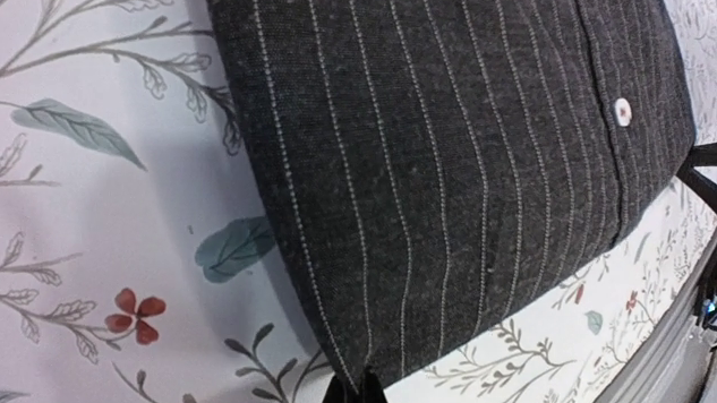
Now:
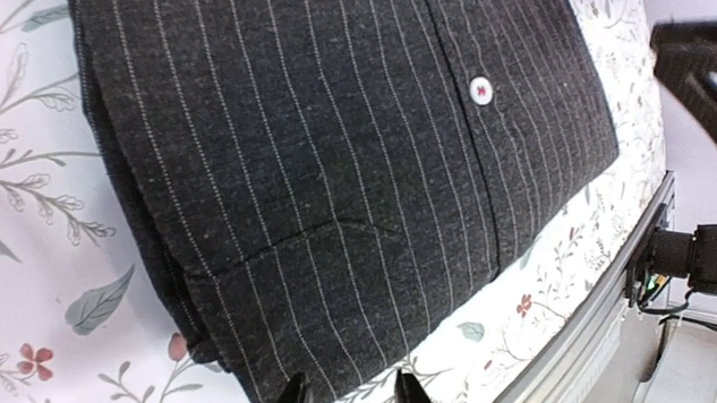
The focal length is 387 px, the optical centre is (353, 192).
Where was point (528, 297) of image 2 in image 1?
[635, 294]
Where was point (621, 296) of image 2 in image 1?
[691, 312]
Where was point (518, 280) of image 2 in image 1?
[631, 273]
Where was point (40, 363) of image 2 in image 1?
[142, 319]
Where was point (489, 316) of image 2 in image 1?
[607, 308]
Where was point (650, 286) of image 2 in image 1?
[711, 309]
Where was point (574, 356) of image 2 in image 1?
[653, 366]
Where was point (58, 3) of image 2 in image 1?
out of view
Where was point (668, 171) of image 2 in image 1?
out of view
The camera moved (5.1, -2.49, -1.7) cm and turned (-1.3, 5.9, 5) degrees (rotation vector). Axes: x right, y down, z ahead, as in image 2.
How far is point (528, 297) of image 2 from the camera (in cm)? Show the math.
Same point in image 1: (635, 294)
Lens distortion: too large to triangulate
Depth ≈ 24.3 cm
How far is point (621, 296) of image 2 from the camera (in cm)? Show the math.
Same point in image 1: (691, 312)
Lens distortion: too large to triangulate
Depth ≈ 37.6 cm
